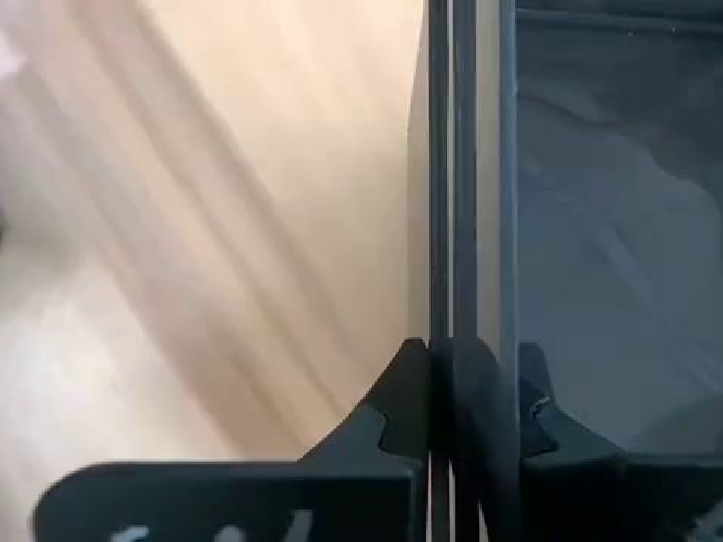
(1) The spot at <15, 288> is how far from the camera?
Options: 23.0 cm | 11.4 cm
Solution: 23.0 cm
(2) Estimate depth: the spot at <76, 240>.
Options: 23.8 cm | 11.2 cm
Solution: 23.8 cm
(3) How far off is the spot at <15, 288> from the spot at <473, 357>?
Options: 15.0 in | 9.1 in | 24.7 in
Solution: 9.1 in
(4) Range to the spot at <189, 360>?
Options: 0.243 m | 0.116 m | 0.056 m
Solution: 0.243 m
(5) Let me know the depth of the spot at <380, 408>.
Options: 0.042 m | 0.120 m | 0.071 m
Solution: 0.071 m
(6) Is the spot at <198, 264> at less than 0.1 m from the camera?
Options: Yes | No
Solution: No
